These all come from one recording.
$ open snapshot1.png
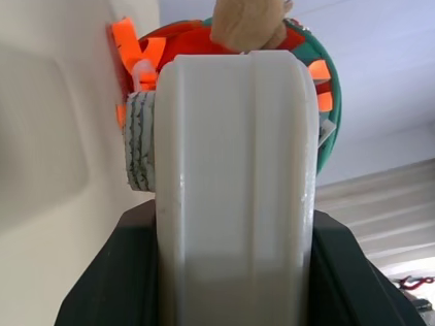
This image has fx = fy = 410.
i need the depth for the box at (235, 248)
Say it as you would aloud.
Seven centimetres.
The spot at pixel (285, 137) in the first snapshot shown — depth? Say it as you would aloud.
Seven centimetres.
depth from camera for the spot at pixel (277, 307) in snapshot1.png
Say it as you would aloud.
Seven centimetres.
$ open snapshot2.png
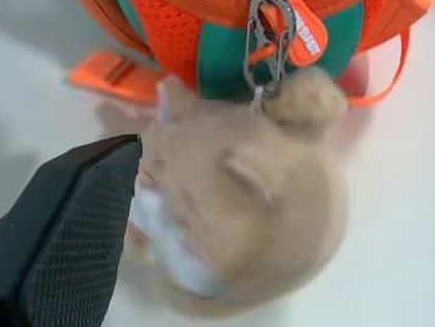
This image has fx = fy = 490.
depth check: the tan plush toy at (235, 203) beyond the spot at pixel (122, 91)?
No.
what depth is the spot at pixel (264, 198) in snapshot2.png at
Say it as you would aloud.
Twelve centimetres.
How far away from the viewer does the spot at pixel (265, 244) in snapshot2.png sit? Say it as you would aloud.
Twelve centimetres.
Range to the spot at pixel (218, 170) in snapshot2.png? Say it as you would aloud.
Twelve centimetres.
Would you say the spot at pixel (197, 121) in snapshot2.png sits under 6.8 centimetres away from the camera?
No.
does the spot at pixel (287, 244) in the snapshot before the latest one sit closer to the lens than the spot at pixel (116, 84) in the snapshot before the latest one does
Yes.
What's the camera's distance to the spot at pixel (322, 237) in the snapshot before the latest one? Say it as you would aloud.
Seven centimetres.
